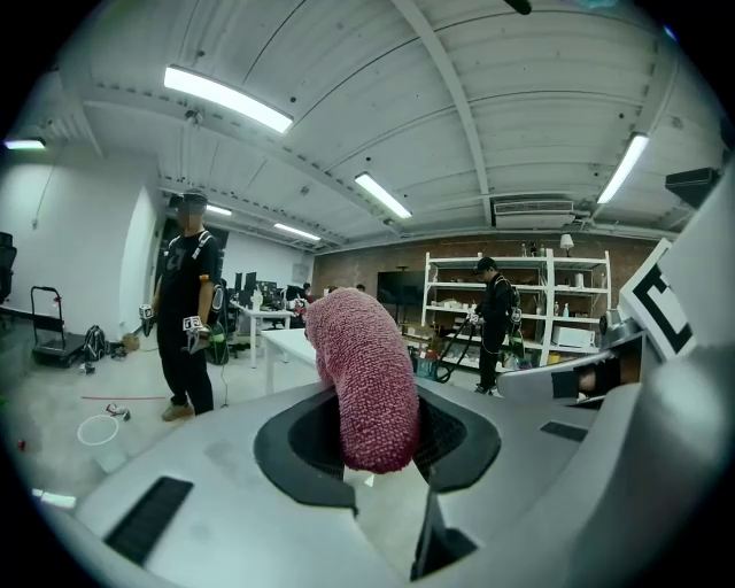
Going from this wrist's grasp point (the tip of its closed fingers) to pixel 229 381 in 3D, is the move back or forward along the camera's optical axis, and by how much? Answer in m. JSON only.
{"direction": "forward", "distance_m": 1.401}

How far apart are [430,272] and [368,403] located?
10.972 ft

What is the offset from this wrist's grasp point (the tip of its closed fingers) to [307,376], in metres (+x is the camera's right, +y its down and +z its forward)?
(-0.850, 1.034, 1.973)

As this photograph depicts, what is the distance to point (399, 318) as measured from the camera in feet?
12.568

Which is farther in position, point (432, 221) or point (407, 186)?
point (432, 221)

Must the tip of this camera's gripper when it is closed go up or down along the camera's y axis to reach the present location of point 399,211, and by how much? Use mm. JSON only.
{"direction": "up", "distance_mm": 1370}

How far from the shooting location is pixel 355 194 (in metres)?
2.800

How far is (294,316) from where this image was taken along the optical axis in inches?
120.79

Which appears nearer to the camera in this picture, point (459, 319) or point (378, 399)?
point (378, 399)

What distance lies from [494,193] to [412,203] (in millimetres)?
1427

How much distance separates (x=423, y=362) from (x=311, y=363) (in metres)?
1.793

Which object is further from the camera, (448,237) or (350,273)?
(350,273)

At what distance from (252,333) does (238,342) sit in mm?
1022

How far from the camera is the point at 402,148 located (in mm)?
1736

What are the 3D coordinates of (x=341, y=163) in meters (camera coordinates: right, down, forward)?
(-0.415, -1.818, 2.082)

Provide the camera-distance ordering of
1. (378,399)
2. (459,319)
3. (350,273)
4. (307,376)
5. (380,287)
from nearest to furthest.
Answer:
(378,399) → (307,376) → (459,319) → (380,287) → (350,273)

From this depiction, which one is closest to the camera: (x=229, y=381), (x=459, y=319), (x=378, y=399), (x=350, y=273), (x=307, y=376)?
(x=378, y=399)

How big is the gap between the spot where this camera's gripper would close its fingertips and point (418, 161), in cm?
261.4

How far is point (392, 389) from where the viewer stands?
6.7 centimetres

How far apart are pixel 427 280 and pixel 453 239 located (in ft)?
4.036

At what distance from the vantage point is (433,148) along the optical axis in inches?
65.30

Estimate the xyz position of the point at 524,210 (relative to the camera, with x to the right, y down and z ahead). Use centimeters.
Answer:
(235.3, -127.8, 201.2)

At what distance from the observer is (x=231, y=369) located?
1786mm

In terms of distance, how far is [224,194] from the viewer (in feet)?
8.646

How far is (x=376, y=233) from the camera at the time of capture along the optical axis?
4.713 metres

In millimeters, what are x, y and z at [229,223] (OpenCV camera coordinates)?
(-3853, -1906, 3751)

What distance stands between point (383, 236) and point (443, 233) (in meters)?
1.673
